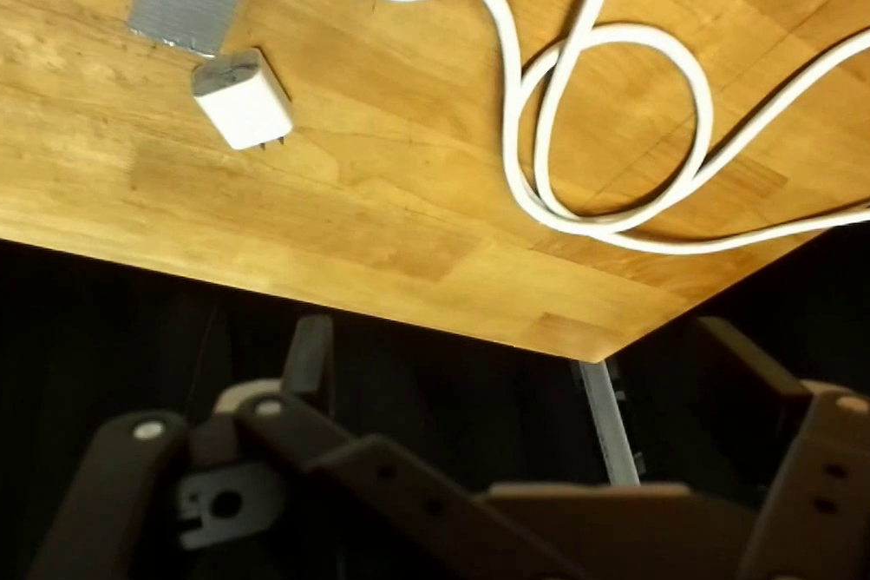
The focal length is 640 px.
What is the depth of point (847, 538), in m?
0.076
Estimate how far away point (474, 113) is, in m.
0.408
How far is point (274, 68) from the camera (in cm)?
36.4
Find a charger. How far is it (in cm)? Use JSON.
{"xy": [242, 98], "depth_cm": 35.0}
